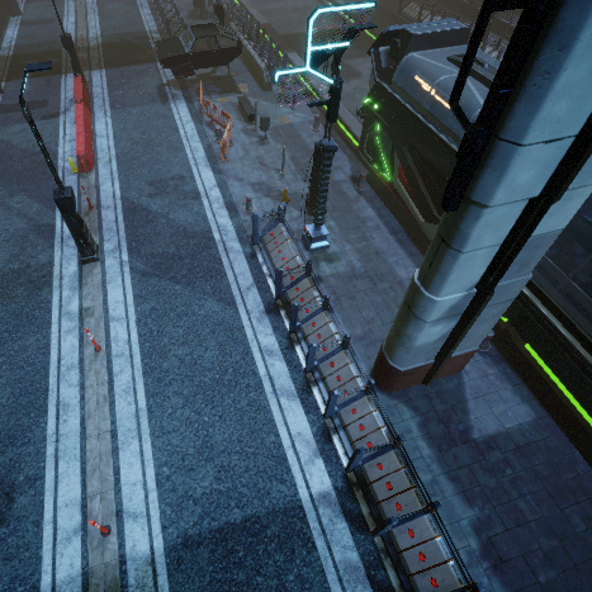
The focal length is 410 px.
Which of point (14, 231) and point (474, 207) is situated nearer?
point (474, 207)

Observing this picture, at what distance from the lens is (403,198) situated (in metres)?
14.1

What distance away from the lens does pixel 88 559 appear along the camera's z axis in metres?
7.51

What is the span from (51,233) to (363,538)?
12.4 meters

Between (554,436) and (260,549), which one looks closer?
(260,549)

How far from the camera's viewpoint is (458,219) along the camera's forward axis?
6.12 meters

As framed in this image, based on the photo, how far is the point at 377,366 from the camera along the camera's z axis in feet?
32.4

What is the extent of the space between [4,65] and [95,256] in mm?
17478

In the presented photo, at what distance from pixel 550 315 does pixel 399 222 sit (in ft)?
22.4

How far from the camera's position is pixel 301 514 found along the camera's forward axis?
27.3 ft

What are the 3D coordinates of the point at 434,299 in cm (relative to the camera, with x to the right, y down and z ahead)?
(234, 5, 727)

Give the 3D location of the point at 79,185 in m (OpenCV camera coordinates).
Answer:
(-8.17, -4.16, 14.33)

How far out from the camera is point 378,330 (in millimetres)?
11207

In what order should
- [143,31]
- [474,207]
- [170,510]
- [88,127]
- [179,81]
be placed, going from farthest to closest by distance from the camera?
[143,31], [179,81], [88,127], [170,510], [474,207]

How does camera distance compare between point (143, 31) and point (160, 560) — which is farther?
point (143, 31)

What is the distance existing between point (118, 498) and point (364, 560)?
497 cm

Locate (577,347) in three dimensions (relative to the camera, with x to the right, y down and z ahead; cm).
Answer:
(568, 103, 896)

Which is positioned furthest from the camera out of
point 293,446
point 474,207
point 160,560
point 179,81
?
point 179,81

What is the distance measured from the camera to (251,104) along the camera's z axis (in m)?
18.6

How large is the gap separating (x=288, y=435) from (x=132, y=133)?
1432 cm

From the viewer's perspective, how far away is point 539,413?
10.1 meters

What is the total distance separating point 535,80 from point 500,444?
777 centimetres

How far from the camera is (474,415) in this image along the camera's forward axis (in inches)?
391
